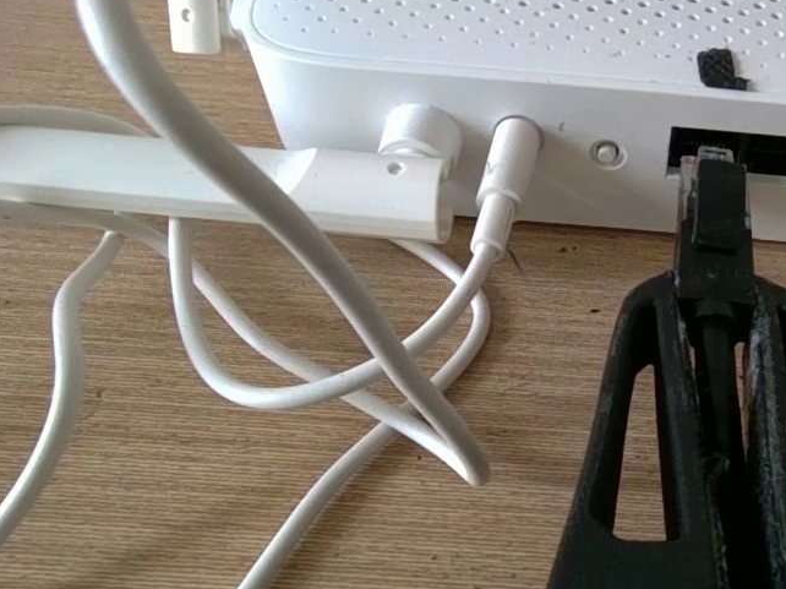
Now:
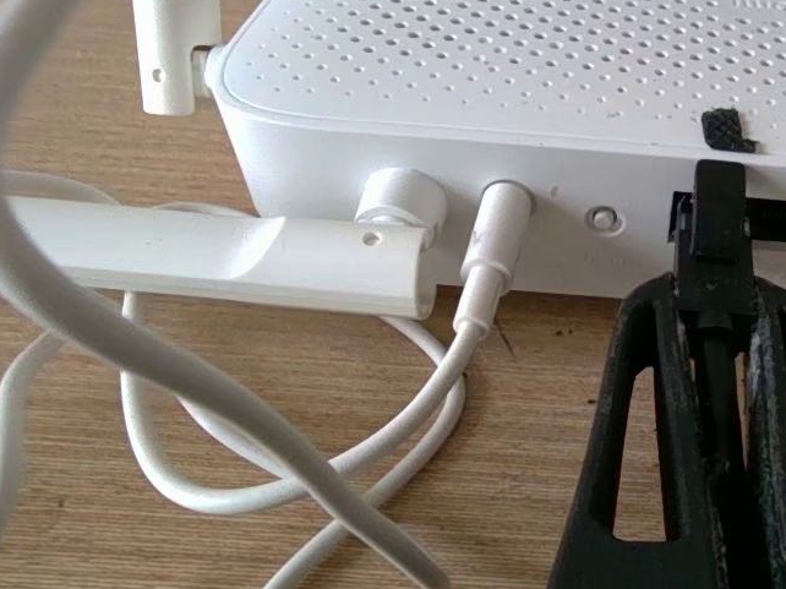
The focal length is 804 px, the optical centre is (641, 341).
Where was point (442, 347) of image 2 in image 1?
[457, 265]
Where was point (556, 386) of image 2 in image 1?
[561, 296]
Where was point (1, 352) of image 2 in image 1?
[36, 261]
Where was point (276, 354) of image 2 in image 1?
[295, 265]
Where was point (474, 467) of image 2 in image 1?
[484, 367]
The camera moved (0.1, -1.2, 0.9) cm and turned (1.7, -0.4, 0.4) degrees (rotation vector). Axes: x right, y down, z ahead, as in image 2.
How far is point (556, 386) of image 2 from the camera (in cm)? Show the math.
Same point in image 1: (561, 296)
Lens distortion: small
Corrected for the turn = (561, 296) rotated by (-1.7, 0.4, -0.4) degrees = (567, 320)
Shift in y = 320 - 386 = -66 px
Pixels from centre = 320 - 341 = -21 px
Depth = (focal length * move down - pixels from centre * move ahead) / shift = (804 * (-1.2) - (-21) * 0.9) / (-66) = (-964.8 - (-18.9)) / (-66) = -945.9 / (-66) = 14.3 cm
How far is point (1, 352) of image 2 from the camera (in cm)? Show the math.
Same point in image 1: (36, 261)
Lens distortion: small
Corrected for the turn = (36, 261) rotated by (-1.7, 0.4, -0.4) degrees = (46, 290)
Shift in y = 290 - 352 = -62 px
Pixels from centre = 290 - 341 = -51 px
Depth = (focal length * move down - pixels from centre * move ahead) / shift = (804 * (-1.2) - (-51) * 0.9) / (-62) = (-964.8 - (-45.9)) / (-62) = -918.9 / (-62) = 14.8 cm
